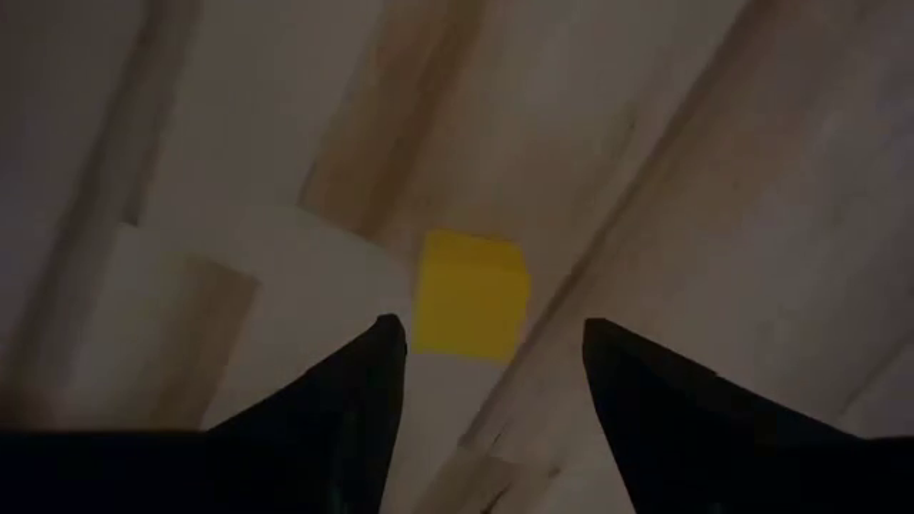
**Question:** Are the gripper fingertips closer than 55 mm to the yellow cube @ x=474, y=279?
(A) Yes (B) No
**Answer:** A

